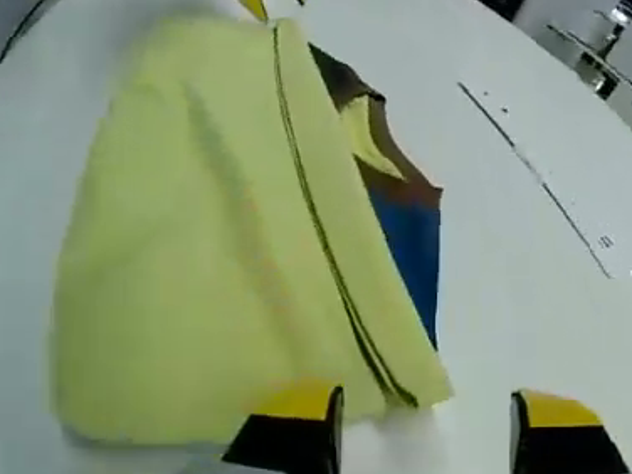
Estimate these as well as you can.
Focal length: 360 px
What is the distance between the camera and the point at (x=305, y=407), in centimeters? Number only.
9

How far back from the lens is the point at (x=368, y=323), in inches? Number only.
6

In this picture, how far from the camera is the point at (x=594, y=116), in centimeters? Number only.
50

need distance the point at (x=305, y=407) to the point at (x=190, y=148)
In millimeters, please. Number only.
166

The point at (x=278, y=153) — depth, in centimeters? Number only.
21

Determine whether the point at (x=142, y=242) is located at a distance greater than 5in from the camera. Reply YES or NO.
YES

